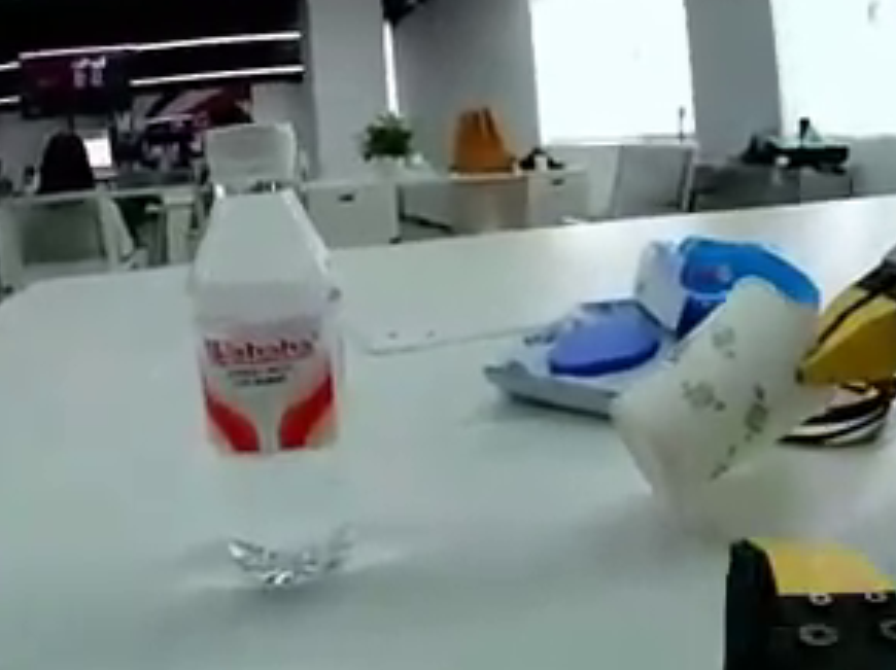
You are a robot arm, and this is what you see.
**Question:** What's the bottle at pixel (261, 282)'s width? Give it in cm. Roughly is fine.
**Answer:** 5 cm.

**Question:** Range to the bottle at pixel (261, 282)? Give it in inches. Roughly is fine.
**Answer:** 9 in.

